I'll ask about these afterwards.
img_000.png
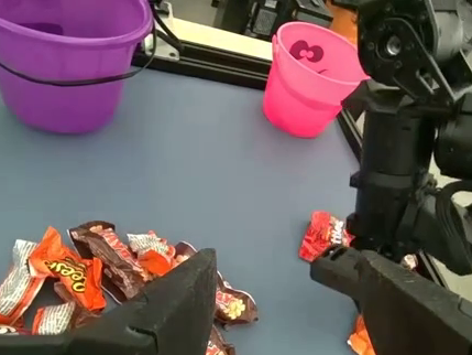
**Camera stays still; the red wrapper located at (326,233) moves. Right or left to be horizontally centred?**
left

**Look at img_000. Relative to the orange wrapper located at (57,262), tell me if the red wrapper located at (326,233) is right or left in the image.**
right

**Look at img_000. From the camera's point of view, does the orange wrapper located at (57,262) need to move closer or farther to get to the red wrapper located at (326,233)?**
farther

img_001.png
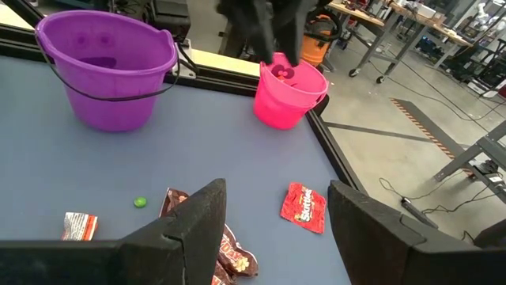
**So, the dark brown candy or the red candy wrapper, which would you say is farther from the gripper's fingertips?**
red candy wrapper

